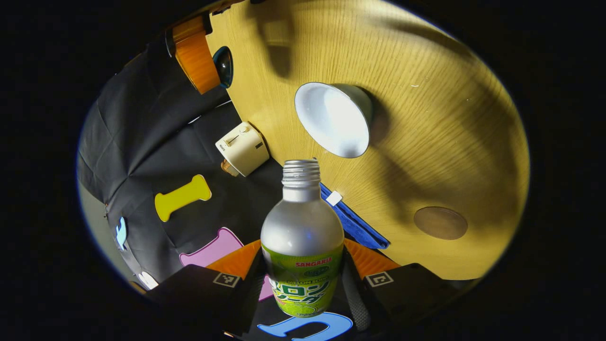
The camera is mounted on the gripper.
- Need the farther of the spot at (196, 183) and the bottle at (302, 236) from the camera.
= spot at (196, 183)
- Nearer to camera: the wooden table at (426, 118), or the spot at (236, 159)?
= wooden table at (426, 118)
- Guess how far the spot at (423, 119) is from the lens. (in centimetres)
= 9.2
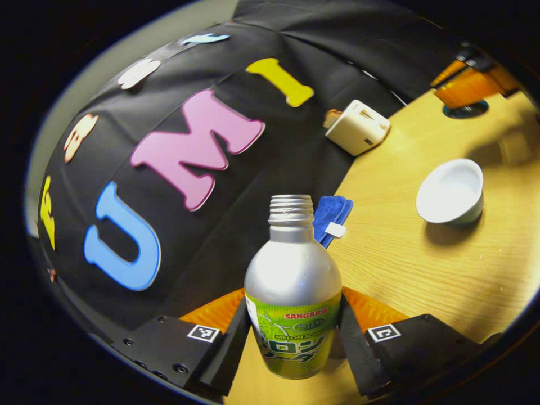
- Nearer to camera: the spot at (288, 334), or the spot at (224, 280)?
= spot at (288, 334)
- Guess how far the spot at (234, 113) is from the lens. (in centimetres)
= 49.9
